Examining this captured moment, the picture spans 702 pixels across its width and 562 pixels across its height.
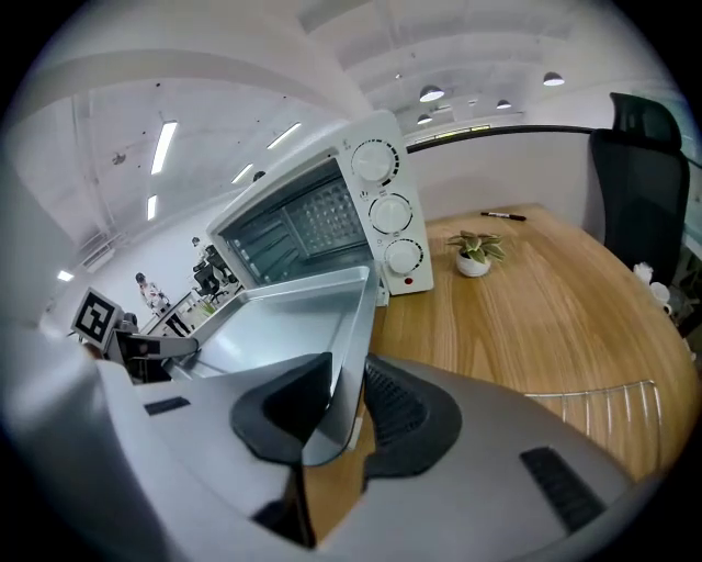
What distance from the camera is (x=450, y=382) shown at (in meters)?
0.06

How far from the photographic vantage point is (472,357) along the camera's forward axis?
158 mm

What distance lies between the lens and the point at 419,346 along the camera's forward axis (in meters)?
0.20

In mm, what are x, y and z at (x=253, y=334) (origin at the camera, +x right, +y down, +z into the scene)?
(-126, 78, 190)

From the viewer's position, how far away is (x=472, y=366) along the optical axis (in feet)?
0.49

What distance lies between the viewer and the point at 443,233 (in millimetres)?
423

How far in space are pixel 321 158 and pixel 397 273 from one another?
0.19 metres

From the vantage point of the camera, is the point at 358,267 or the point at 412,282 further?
the point at 412,282

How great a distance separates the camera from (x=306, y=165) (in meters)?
0.18

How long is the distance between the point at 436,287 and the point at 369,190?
0.664ft

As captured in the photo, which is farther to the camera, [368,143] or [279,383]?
[368,143]

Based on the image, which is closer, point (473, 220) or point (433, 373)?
point (433, 373)

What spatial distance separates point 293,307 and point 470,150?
619mm

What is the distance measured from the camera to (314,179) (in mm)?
240

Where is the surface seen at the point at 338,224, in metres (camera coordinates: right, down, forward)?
(-0.038, -0.152, 0.490)

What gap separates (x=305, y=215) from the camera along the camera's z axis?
0.50 metres

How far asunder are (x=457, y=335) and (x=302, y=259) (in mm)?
497

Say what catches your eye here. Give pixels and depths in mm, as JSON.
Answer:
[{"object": "oven", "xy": [328, 226], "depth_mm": 502}]
